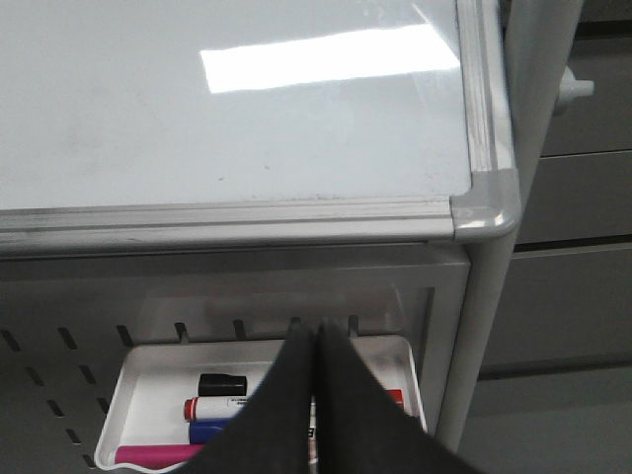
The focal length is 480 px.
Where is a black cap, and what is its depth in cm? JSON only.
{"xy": [222, 383], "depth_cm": 33.2}
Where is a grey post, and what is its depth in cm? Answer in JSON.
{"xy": [494, 297], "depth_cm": 30.4}
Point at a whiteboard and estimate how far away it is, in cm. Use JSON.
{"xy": [198, 129], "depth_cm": 23.4}
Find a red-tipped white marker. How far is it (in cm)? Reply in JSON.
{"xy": [222, 407], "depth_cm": 31.9}
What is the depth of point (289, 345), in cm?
9.9
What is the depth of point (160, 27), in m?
0.243
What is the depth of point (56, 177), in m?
0.229
